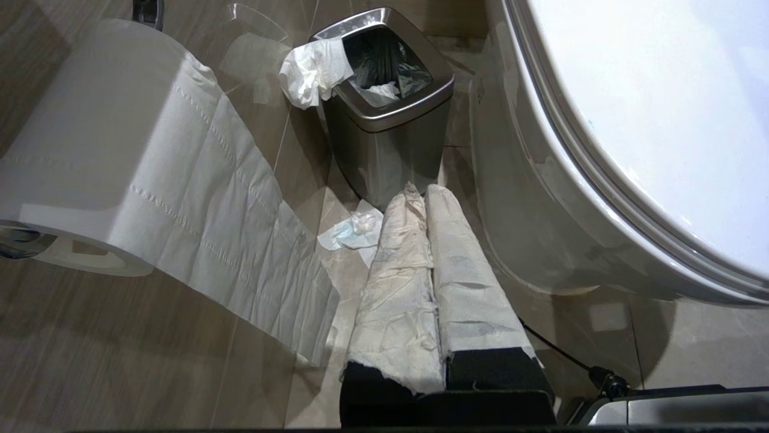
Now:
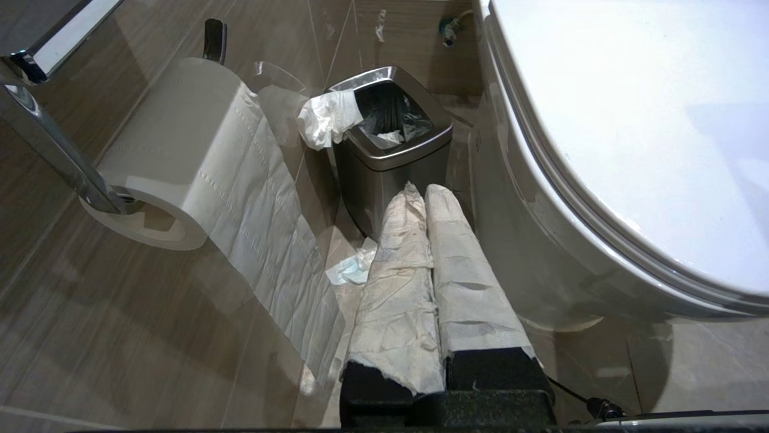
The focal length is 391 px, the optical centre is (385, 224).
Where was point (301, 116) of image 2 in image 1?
[283, 72]
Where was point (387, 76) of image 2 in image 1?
[379, 19]
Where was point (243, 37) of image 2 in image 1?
out of view
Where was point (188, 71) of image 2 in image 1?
[107, 42]
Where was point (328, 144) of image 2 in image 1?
[315, 102]
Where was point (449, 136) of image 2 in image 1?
[449, 91]
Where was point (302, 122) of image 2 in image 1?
[284, 79]
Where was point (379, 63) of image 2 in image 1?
[371, 3]
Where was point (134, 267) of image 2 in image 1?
[85, 279]
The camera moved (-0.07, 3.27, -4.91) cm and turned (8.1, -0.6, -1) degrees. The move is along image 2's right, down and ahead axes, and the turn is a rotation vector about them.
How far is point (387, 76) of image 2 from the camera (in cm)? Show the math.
Same point in image 1: (379, 19)
Lens distortion: small
Without the rotation = (379, 19) rotated by (-8.1, 0.6, 1) degrees = (386, 85)
Parallax in y = 85 - 76 = 9 px, too small to triangulate
Depth ~ 73.8 cm
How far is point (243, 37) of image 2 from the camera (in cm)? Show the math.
Same point in image 1: out of view, so can't triangulate
Depth ~ 41.1 cm
